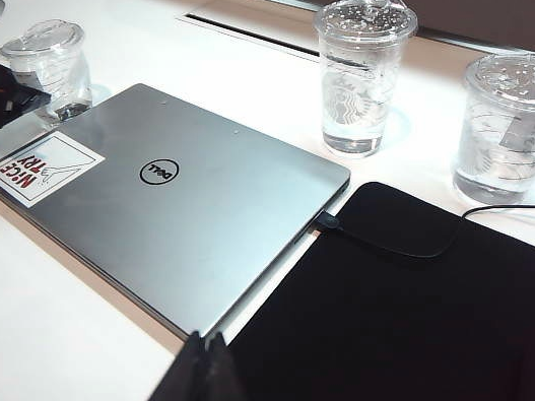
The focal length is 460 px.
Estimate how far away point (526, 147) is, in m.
0.385
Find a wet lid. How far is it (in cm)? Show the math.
Pixel: (370, 18)
Edges: (314, 19), (416, 19)
Size in pixels = 416 - 314 = 102 px
Actual size ≈ 9.4 cm
Distance from the camera = focal length × actual size / size in pixels = 460 × 9.4 / 102 = 42.4 cm
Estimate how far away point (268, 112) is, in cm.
58.4
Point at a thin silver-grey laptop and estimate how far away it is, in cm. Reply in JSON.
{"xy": [176, 199], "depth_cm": 43.9}
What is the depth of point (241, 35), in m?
0.765
